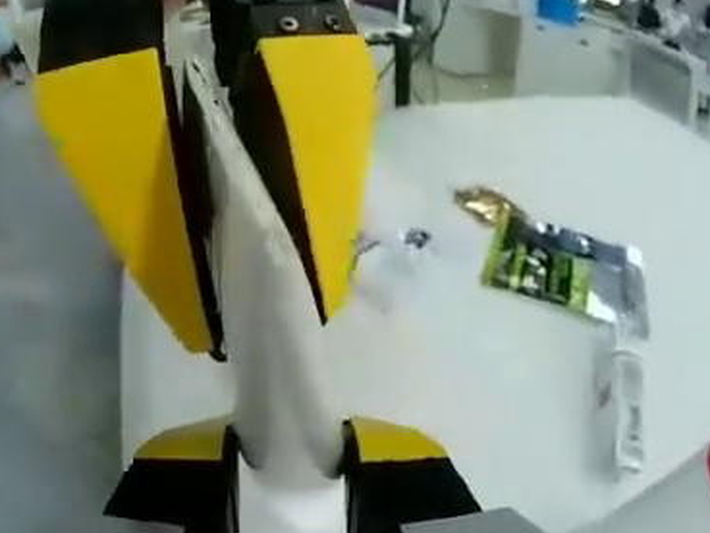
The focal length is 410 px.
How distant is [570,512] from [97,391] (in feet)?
0.991

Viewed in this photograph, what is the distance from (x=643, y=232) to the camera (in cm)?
38.4

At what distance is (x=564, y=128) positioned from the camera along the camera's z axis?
61.4cm

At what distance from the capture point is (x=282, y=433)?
94 millimetres

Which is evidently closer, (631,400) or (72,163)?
(72,163)

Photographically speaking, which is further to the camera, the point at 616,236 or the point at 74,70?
the point at 616,236

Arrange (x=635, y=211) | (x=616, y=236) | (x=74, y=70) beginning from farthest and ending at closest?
(x=635, y=211), (x=616, y=236), (x=74, y=70)

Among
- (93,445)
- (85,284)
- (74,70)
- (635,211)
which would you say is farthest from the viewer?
(635,211)

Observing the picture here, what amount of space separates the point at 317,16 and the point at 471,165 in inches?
17.60

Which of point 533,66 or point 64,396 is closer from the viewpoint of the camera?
point 64,396

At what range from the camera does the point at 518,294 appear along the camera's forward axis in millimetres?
311

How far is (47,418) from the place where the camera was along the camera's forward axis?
19.8 cm

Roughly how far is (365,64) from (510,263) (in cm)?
30.2

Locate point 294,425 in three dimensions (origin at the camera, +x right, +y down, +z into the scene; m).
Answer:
(-0.014, 0.039, 0.094)

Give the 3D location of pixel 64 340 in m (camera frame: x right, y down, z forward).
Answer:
(-0.213, 0.060, 0.246)

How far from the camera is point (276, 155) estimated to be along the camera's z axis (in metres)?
0.067

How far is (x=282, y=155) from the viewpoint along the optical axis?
0.066 metres

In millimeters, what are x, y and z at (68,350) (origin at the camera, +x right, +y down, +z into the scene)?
(-206, 66, 241)

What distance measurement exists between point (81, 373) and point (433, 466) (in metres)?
0.253

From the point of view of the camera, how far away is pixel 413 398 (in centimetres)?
24.1

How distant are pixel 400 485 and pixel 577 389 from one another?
219 millimetres

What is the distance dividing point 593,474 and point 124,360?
315mm

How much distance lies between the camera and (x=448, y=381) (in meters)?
0.251
